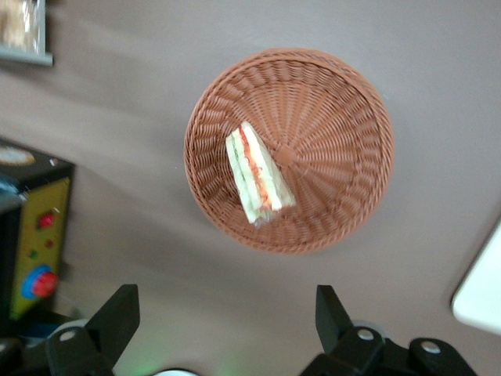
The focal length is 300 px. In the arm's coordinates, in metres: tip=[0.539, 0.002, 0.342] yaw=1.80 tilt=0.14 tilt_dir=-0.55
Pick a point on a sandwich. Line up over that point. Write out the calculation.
Sandwich: at (264, 193)
Going straight down, the gripper lands at: (260, 184)
Offset right in the picture ≈ 0.006 m
Offset up in the picture ≈ -0.011 m
Picture right, in the arm's axes = (cos(yaw), sin(yaw)) = (cos(1.80), sin(1.80)) = (-0.227, 0.974)
Picture up, in the arm's axes = (-sin(yaw), cos(yaw)) = (-0.974, -0.227)
Move = offset right * picture right + offset up * picture up = 0.006 * (-0.227, 0.974) + (-0.011) * (-0.974, -0.227) = (0.009, 0.008) m
New position = tip + move = (0.539, 0.002) + (0.009, 0.008) = (0.548, 0.010) m
Distance to move = sqrt(0.009^2 + 0.008^2) = 0.012 m
Lined up to begin with (within 0.02 m)? 0.012 < 0.02, so yes
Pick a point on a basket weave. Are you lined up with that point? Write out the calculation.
Basket weave: at (321, 119)
Going straight down, the gripper lands at: (260, 184)
Offset right in the picture ≈ 0.083 m
Offset up in the picture ≈ 0.078 m
Picture right, in the arm's axes = (cos(yaw), sin(yaw)) = (cos(1.80), sin(1.80)) = (-0.227, 0.974)
Picture up, in the arm's axes = (-sin(yaw), cos(yaw)) = (-0.974, -0.227)
Move = offset right * picture right + offset up * picture up = 0.083 * (-0.227, 0.974) + 0.078 * (-0.974, -0.227) = (-0.095, 0.063) m
New position = tip + move = (0.539, 0.002) + (-0.095, 0.063) = (0.444, 0.065) m
Distance to move = sqrt((-0.095)^2 + 0.063^2) = 0.114 m
Lined up (within 0.02 m)? 0.114 >= 0.02, so no
